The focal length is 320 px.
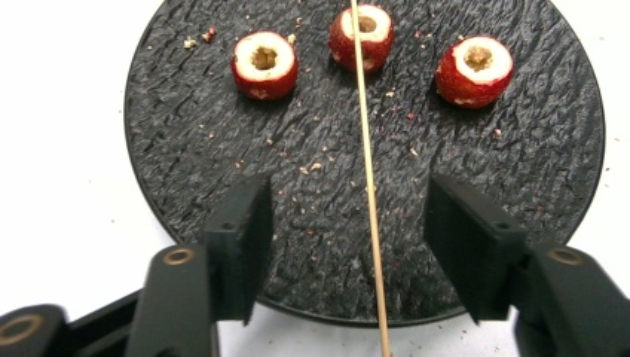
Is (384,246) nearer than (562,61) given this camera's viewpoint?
Yes

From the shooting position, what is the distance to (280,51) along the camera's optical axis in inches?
5.59

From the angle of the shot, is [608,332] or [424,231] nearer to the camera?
[608,332]

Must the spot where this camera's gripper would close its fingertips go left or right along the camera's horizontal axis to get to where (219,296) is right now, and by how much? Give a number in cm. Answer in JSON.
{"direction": "left", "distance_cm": 3.1}

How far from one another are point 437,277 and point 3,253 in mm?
179

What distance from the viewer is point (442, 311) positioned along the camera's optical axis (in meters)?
0.11

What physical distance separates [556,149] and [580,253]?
0.297ft

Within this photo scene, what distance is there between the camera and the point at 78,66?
0.17 metres

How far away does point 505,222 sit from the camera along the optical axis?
7.1cm

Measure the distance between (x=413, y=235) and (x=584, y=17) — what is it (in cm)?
17.5

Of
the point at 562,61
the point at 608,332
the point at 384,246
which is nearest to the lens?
the point at 608,332

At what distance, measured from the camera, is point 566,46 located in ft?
0.49

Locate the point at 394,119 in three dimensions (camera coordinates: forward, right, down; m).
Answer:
(0.151, 0.037, -0.028)

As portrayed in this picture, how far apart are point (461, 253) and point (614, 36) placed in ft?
0.63

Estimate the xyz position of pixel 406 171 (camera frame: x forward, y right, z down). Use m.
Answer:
(0.141, 0.040, -0.003)

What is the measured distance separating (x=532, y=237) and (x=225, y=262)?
0.11 meters

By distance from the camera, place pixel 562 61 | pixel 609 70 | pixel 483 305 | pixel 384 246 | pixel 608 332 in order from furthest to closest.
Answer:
pixel 609 70 > pixel 562 61 > pixel 384 246 > pixel 483 305 > pixel 608 332

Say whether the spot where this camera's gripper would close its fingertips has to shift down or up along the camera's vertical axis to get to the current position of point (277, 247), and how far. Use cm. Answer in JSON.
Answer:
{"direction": "down", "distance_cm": 1.9}

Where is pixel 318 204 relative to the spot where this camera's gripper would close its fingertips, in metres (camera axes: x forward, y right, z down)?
(0.020, -0.008, 0.003)

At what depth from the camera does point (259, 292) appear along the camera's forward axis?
0.11m

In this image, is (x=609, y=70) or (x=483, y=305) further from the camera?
(x=609, y=70)

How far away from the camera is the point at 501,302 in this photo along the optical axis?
0.235 ft

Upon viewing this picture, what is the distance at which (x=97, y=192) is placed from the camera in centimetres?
14.7

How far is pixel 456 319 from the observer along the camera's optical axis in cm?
13.0

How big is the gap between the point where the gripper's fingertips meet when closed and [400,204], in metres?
0.03

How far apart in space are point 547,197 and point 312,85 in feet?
0.37

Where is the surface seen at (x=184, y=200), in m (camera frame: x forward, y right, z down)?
(0.125, -0.051, 0.008)
